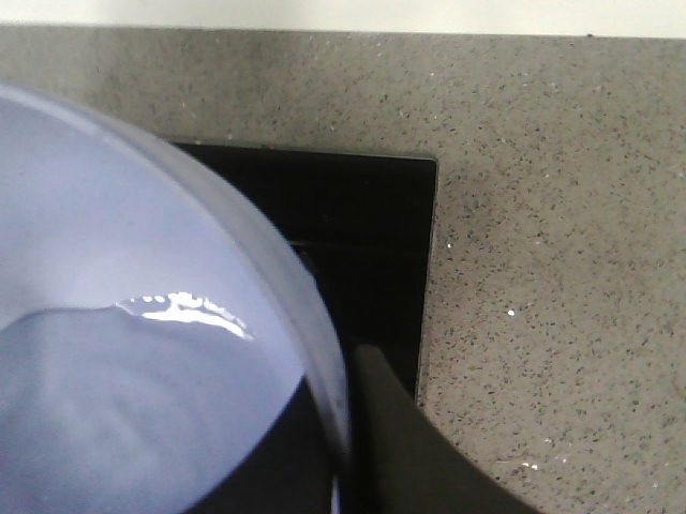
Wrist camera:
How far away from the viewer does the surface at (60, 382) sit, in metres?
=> Approximately 0.163 m.
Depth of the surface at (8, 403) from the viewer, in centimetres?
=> Approximately 16.0 cm.
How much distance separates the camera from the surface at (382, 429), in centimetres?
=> Approximately 8.1 cm.
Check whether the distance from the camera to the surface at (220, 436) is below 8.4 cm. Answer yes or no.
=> No.
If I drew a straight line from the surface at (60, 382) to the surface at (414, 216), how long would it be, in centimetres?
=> Approximately 25.8 cm.
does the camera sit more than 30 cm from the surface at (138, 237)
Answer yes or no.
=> No.
